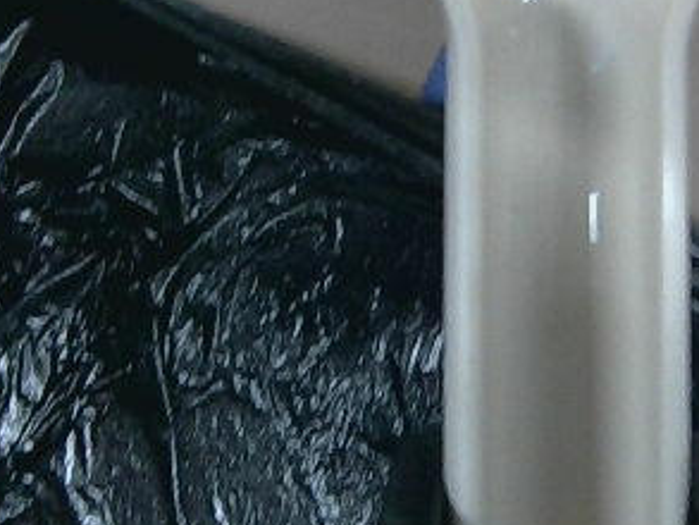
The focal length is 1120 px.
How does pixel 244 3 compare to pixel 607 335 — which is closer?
pixel 607 335

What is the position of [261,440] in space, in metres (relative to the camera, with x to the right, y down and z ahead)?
(-0.029, 0.059, 0.374)

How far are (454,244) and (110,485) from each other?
0.267m

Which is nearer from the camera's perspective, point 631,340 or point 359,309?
point 631,340

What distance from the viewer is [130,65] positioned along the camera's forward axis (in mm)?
384

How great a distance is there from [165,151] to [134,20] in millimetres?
46

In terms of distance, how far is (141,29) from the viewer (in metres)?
0.384

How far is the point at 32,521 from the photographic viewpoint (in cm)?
38.3

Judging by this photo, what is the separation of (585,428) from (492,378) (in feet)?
0.043

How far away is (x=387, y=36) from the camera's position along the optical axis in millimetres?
392

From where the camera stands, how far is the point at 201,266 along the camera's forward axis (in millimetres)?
378

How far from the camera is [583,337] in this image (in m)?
0.138

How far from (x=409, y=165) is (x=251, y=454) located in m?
0.108

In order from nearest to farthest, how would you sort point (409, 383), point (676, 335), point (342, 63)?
point (676, 335), point (409, 383), point (342, 63)

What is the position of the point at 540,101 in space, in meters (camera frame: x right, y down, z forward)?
(0.024, -0.021, 0.140)

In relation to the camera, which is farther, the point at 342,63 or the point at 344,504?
the point at 342,63

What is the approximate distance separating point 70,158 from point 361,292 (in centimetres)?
10.7

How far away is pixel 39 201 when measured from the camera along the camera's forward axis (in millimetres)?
386

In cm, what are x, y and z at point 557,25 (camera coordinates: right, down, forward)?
(2.6, -3.0, 14.1)

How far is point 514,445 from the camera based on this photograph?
13.9cm

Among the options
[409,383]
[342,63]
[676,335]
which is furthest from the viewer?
[342,63]

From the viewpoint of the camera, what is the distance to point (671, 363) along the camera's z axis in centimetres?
13.4

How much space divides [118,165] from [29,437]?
9.5 centimetres
